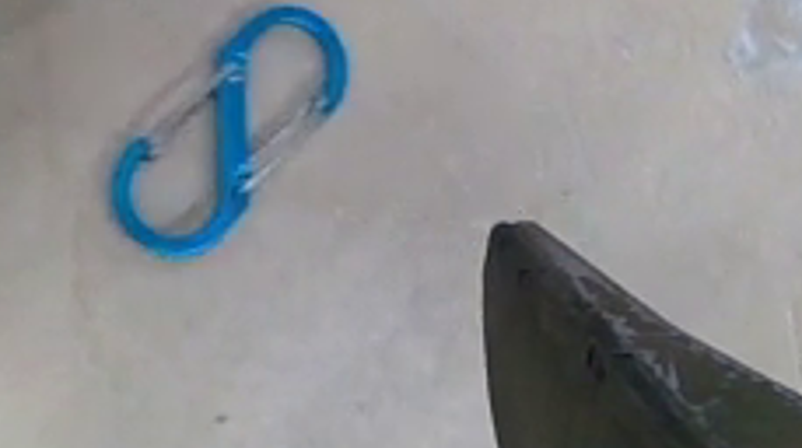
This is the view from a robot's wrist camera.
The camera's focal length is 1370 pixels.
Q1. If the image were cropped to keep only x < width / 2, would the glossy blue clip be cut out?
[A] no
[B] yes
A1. [A]

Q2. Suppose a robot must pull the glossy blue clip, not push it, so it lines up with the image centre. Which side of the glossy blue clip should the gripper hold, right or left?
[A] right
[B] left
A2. [A]

